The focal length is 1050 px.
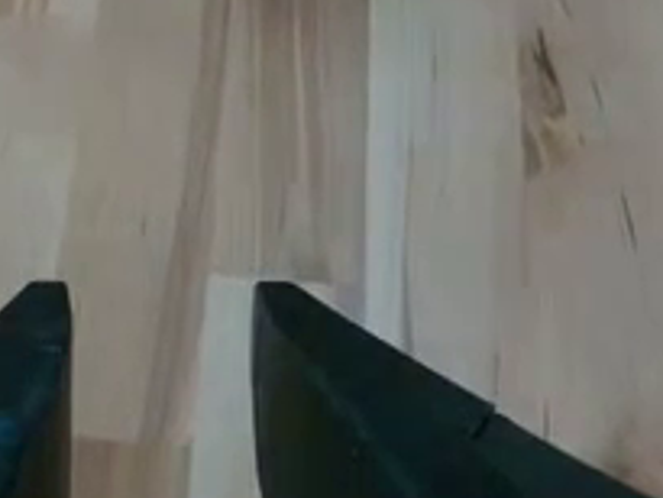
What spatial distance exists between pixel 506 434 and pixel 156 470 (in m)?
0.217

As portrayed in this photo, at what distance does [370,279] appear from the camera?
0.308m

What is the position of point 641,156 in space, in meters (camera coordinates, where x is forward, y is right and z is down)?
(0.329, 0.086, -0.027)

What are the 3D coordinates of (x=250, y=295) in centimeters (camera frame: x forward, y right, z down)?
(30.3, -2.4, 1.3)

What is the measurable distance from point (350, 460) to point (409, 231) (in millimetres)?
236

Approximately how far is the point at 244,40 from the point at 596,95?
10.6 cm

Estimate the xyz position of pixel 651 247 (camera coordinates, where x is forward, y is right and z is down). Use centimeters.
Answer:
(31.8, 8.5, -0.1)

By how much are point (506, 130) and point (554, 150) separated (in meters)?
0.014

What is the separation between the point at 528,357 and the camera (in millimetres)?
302

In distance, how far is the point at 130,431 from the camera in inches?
11.24

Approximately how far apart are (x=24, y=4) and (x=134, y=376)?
0.134 m

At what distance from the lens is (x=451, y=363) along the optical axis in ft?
0.985

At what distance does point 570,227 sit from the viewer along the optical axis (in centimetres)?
31.8

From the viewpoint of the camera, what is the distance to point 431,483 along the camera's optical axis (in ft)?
0.230

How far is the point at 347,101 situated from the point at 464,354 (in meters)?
0.083

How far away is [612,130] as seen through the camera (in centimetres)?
33.2

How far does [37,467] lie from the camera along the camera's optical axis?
7.4 centimetres

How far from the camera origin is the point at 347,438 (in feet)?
0.262
